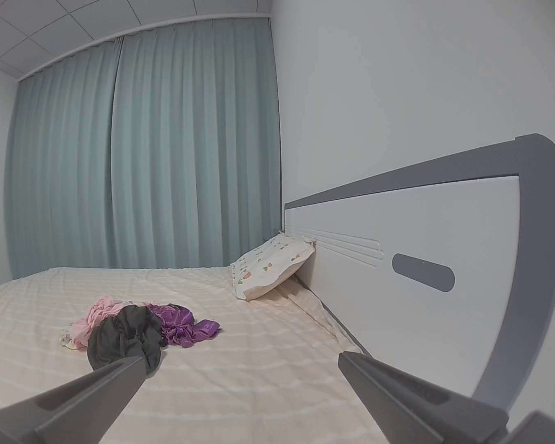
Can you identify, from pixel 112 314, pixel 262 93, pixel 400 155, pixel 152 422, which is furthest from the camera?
pixel 262 93

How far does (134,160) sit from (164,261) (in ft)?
3.224

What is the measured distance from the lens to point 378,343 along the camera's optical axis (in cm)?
43.0

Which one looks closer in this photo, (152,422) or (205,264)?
(152,422)

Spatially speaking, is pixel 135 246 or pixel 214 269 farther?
pixel 135 246

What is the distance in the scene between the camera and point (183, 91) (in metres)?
1.719

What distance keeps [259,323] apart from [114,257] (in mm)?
1749

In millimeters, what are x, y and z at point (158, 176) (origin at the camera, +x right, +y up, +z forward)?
(-1027, 430, 1679)

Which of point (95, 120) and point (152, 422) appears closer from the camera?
point (152, 422)

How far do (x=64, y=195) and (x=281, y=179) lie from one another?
2175mm

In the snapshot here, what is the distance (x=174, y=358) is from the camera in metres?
0.430

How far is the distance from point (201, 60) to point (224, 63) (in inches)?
9.00

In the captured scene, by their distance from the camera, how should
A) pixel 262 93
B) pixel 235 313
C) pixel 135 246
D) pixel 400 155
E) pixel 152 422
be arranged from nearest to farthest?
pixel 152 422 → pixel 400 155 → pixel 235 313 → pixel 135 246 → pixel 262 93

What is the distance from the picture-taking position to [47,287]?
764 millimetres

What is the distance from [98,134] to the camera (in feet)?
5.108

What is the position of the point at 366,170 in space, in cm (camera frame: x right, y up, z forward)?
(23.9, 13.9, 56.3)

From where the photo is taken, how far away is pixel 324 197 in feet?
2.829

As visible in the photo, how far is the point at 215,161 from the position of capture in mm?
1770

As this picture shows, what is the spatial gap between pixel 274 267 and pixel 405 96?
74.7cm

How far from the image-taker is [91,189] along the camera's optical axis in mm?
1549

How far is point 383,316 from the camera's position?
431mm

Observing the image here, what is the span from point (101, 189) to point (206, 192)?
104.4 centimetres

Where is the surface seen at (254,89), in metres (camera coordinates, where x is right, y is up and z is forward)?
(-0.167, 1.229, 1.829)
